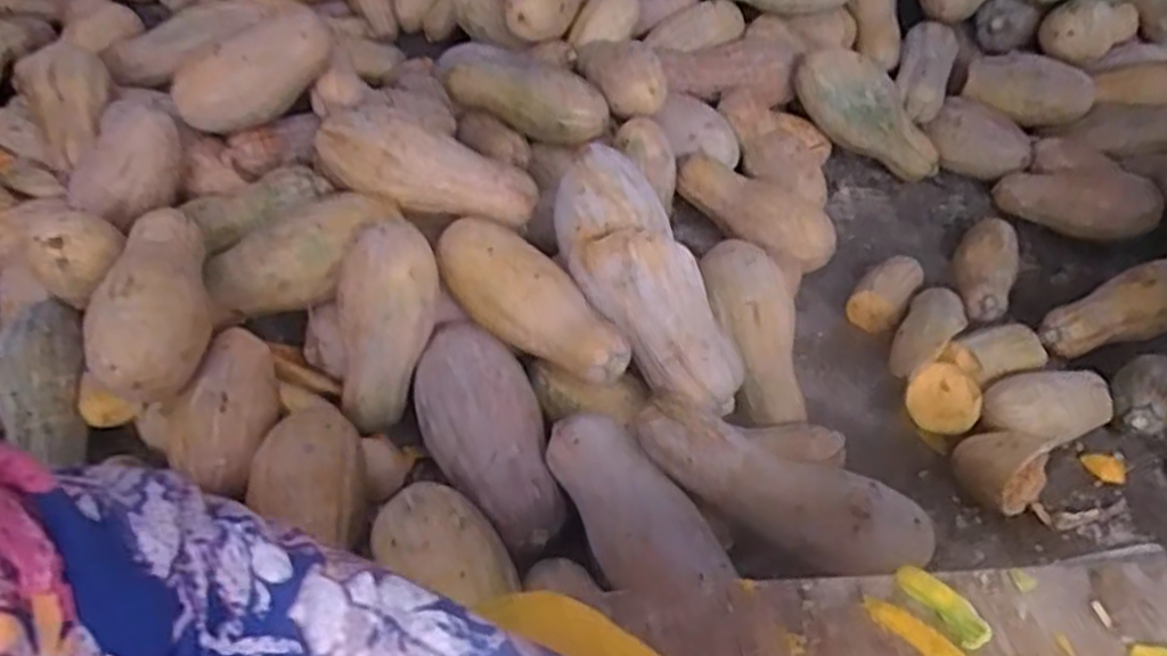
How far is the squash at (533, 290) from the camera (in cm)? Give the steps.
Edge pixels: (440, 235), (624, 373)
True size ≈ 29.2 cm
Size in pixels = sqrt((624 - 440)^2 + (373 - 235)^2) = 230 px
Focal length ≈ 890 px
Depth = focal length * true size / size in pixels = 890 * 29.2 / 230 = 113.0 cm
